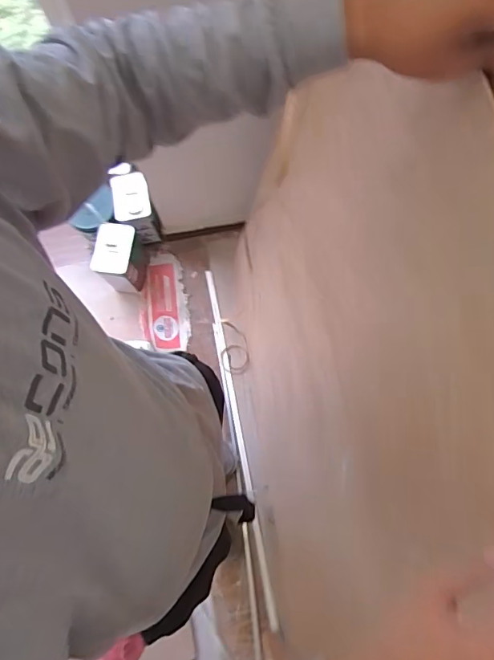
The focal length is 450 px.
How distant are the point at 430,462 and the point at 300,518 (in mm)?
409

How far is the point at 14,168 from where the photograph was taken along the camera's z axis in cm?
29.9

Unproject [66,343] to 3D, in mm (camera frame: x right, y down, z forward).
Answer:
(-127, 9, 319)

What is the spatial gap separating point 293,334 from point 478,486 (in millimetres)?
639

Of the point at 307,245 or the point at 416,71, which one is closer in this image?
the point at 416,71

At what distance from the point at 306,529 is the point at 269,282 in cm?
73.9

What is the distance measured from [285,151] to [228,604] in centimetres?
132.1

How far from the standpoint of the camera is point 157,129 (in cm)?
43.3

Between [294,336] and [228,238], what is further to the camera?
[228,238]

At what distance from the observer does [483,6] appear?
0.334 metres

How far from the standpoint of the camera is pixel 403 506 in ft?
4.117

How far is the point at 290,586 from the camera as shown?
1258 mm

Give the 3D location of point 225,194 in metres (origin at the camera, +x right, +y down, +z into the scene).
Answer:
(-0.061, -0.386, 1.298)

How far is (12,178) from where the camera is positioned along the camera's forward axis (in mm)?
300

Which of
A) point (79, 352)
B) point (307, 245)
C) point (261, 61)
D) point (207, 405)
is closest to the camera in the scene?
point (79, 352)

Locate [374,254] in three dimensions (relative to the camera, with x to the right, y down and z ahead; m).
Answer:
(0.188, -0.112, 0.672)

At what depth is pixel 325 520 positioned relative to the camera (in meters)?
1.325

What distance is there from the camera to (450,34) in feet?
1.152

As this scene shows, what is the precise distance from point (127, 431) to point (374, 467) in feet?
3.627

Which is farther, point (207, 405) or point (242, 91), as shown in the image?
point (207, 405)

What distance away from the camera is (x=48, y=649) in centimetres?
27.8

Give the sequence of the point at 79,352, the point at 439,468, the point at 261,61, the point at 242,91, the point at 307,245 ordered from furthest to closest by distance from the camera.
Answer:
the point at 439,468, the point at 307,245, the point at 242,91, the point at 261,61, the point at 79,352

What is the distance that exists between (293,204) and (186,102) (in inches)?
18.48
